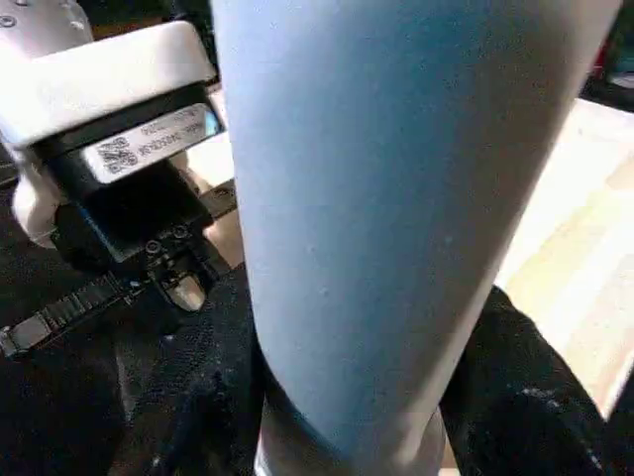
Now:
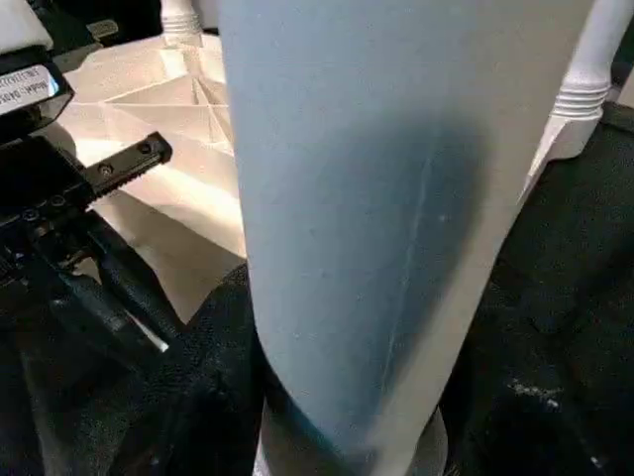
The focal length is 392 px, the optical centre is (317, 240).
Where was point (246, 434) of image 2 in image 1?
on the gripper
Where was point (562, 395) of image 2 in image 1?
on the gripper
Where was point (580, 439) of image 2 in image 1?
on the gripper
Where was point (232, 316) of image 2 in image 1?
on the gripper
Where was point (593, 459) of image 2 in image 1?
on the gripper
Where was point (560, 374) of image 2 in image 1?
on the gripper
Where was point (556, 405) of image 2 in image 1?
on the gripper
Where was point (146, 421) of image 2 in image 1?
on the gripper
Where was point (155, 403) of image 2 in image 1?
on the gripper
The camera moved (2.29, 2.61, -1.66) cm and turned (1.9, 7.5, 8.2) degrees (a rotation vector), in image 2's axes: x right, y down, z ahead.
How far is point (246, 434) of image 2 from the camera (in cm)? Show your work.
In image 1: it moves with the camera, so can't triangulate
Estimated depth ≈ 6.8 cm
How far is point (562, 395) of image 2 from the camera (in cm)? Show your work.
In image 1: it moves with the camera, so can't triangulate
Estimated depth ≈ 5.7 cm
